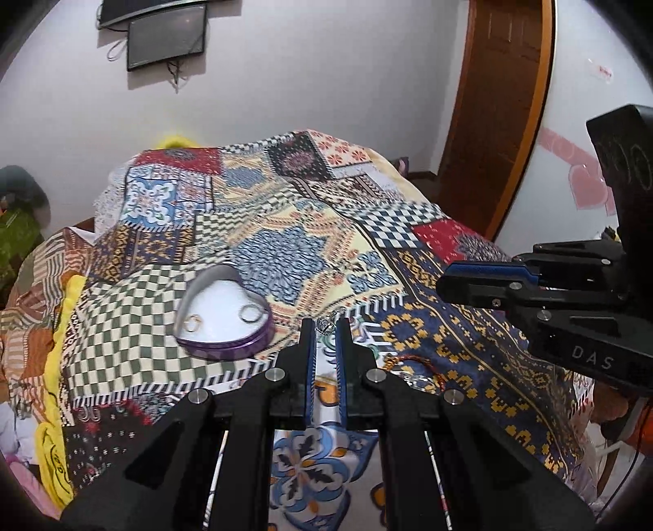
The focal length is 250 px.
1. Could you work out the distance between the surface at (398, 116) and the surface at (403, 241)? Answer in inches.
67.0
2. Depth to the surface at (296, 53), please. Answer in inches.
39.7
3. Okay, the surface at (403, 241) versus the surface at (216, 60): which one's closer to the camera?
surface at (403, 241)
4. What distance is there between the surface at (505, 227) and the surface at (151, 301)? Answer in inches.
56.6
